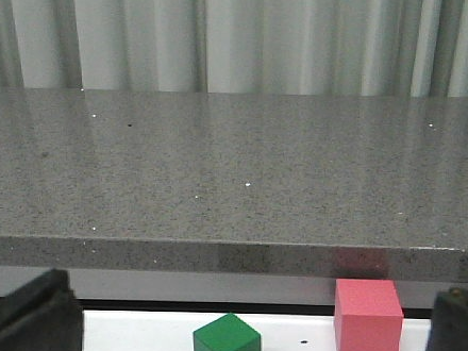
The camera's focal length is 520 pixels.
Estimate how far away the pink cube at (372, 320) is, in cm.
51.2
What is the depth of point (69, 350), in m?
0.095
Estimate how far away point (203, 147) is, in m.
0.824
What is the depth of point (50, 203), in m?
0.641
